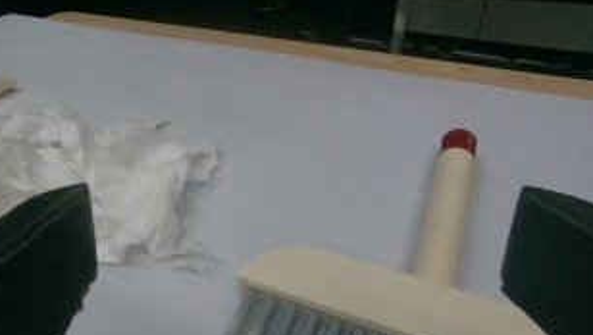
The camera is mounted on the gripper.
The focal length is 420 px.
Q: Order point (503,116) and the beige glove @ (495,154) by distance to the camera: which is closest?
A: no beige glove in view
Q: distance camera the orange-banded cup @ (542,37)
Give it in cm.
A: no orange-banded cup in view
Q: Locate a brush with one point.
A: (414,301)
